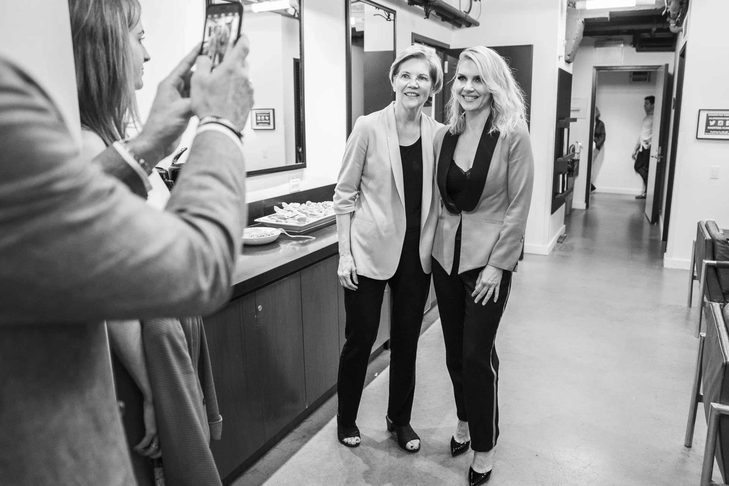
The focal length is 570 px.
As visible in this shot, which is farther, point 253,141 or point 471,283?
point 253,141

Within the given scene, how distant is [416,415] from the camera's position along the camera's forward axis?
296 centimetres

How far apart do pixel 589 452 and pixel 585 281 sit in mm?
3063

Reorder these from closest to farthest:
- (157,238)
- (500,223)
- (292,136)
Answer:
(157,238), (500,223), (292,136)

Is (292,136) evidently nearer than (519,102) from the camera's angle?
No

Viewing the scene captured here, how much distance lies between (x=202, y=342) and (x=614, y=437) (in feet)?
6.95

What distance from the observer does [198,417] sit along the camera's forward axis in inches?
56.1

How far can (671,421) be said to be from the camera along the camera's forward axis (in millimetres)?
2914

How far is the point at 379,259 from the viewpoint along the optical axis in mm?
2412

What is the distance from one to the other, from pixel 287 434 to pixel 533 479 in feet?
3.77

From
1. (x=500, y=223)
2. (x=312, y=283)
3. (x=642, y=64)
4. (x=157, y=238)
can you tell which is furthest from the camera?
(x=642, y=64)

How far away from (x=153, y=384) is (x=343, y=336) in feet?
5.91

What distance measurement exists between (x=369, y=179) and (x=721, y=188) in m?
4.81

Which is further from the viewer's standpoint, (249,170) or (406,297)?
(249,170)

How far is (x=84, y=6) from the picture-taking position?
118 centimetres

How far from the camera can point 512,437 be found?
9.02 ft

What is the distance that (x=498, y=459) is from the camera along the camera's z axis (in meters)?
2.58

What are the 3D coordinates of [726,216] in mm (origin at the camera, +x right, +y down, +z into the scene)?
(3645, -266, 5758)

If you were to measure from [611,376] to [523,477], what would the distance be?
1279mm

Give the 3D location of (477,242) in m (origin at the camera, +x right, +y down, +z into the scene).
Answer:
(0.45, 0.00, 2.26)

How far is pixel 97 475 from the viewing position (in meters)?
0.67

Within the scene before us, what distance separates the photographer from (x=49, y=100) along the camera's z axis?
54cm

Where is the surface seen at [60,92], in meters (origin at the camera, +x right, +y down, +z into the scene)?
(-0.53, -0.26, 1.00)
